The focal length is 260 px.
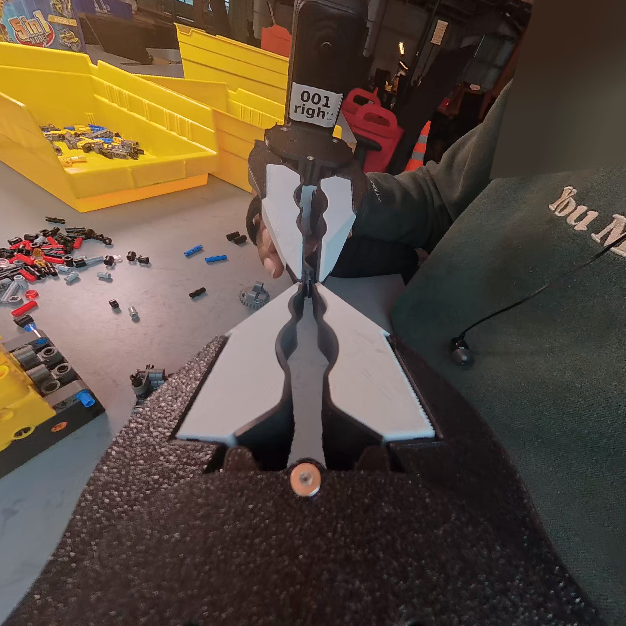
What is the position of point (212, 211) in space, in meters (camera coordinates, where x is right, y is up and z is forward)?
(-0.143, 0.145, 0.374)

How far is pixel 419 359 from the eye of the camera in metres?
0.09

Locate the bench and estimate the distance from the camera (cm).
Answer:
(162, 325), 22.3 cm

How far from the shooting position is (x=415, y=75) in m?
4.09

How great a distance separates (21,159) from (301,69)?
0.34 meters

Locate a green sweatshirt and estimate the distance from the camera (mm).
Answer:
[508,338], 176 mm

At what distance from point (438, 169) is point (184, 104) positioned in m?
0.37

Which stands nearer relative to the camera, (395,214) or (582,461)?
(582,461)

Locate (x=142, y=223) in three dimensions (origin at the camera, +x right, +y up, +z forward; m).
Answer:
(-0.205, 0.107, 0.316)

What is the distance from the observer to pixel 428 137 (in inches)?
127.04

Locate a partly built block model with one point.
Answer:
[34, 379]

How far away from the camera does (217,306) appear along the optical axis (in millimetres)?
252

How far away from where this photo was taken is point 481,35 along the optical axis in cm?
412.8

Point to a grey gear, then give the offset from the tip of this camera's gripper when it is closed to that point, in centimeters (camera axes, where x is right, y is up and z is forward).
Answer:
(254,298), offset (-5.5, -0.1, 9.1)

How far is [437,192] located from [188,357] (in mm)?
359

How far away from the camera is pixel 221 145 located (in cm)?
41.2

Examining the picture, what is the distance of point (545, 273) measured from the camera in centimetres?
16.7

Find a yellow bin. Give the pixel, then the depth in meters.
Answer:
(111, 183), 0.295 meters

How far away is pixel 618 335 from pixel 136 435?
0.687ft

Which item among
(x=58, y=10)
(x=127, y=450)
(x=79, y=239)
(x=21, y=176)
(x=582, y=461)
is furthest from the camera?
(x=58, y=10)

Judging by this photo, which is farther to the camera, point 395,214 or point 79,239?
point 395,214

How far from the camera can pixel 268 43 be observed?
92.62 inches
